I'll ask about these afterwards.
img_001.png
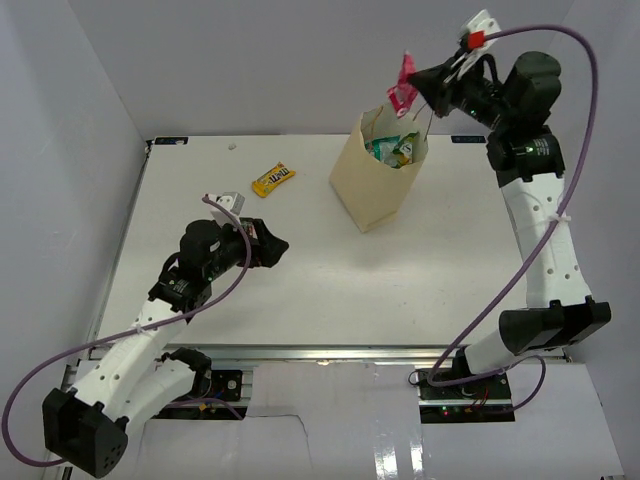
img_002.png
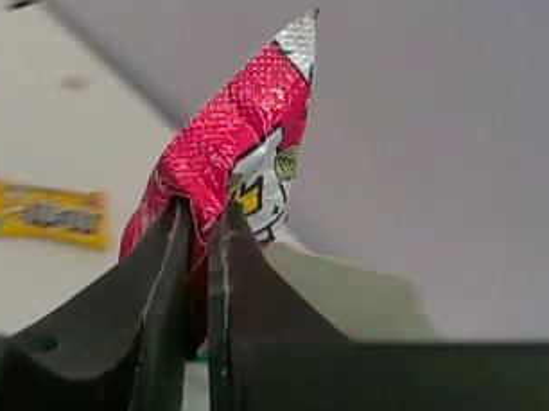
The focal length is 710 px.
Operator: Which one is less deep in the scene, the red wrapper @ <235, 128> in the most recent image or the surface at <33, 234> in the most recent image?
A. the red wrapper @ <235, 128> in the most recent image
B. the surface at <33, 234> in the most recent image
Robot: A
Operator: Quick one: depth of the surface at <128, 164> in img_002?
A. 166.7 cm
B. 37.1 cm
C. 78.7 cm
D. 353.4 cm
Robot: C
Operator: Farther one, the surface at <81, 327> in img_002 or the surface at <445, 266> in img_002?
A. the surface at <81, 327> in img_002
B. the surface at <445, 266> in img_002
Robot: B
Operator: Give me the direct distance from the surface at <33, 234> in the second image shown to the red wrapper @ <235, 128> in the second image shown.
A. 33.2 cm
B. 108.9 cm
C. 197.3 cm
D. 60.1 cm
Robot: D
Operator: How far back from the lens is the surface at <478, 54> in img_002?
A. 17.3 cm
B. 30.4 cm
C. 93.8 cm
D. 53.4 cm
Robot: D
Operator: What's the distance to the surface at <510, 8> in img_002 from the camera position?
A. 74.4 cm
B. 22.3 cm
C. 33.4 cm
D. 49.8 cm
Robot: D
